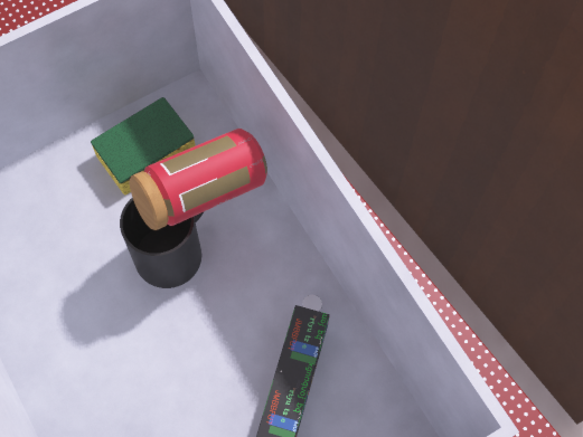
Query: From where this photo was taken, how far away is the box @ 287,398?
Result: 0.977 meters.
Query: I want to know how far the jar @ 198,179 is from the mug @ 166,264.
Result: 0.116 meters.
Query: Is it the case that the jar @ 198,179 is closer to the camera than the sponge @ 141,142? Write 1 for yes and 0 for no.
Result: 1
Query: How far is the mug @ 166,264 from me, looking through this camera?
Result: 0.998 meters.
